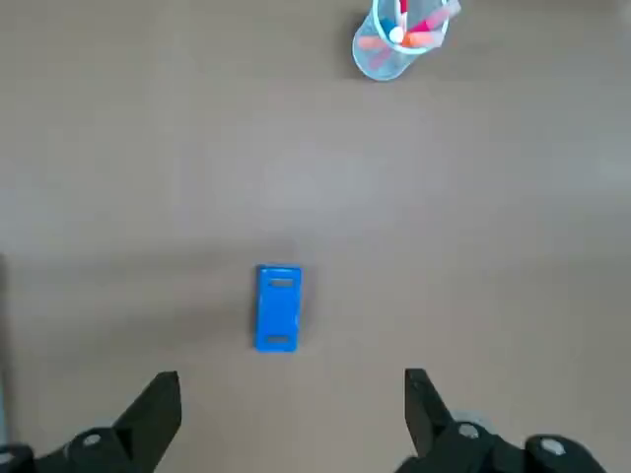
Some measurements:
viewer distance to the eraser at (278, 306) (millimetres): 474
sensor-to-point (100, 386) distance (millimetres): 485
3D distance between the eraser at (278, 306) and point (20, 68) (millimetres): 418
